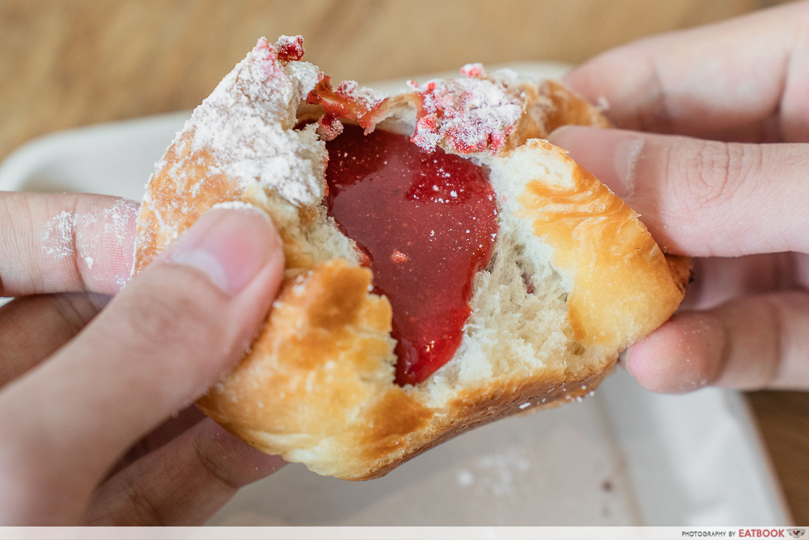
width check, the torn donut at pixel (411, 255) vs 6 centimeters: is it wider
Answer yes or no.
yes
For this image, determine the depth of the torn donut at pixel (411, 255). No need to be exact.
The torn donut at pixel (411, 255) lies at roughly 14 centimeters from the camera.
